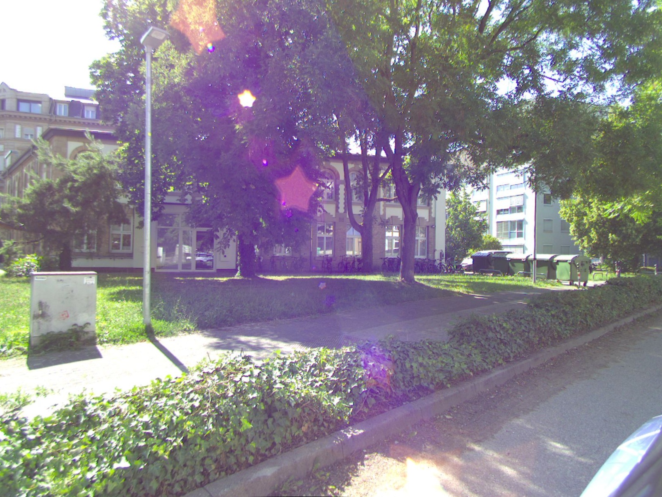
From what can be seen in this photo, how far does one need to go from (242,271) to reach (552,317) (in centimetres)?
1388

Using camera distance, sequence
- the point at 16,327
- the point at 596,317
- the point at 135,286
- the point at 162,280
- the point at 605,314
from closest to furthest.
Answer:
the point at 16,327 < the point at 596,317 < the point at 605,314 < the point at 135,286 < the point at 162,280

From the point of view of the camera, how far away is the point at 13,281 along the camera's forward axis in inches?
545

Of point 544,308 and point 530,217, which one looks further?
point 530,217

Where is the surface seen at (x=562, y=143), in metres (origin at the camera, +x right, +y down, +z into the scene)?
(4.18, -1.84, 7.77)

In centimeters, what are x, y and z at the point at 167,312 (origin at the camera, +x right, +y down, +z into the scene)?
(-300, 112, 733)

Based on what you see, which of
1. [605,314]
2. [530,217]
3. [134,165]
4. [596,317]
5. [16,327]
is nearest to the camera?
[16,327]

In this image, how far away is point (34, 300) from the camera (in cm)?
526

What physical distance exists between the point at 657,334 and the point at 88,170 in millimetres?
18989

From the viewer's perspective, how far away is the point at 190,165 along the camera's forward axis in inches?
468

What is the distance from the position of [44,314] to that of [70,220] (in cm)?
1387

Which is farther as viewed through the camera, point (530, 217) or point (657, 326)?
point (530, 217)

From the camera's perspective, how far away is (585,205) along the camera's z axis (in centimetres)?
3812

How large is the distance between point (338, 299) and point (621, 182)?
6.95 meters

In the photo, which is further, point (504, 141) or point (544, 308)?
point (504, 141)

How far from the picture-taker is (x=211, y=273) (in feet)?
69.1

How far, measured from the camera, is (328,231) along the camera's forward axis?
30.5m

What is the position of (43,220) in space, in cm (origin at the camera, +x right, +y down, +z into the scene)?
(-1202, -112, 1635)

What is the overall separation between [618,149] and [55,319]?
11.5 metres

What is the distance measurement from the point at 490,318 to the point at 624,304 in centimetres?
337

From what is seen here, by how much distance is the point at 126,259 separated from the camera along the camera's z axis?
2180 cm

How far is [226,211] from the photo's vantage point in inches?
483

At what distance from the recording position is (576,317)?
7.20 metres
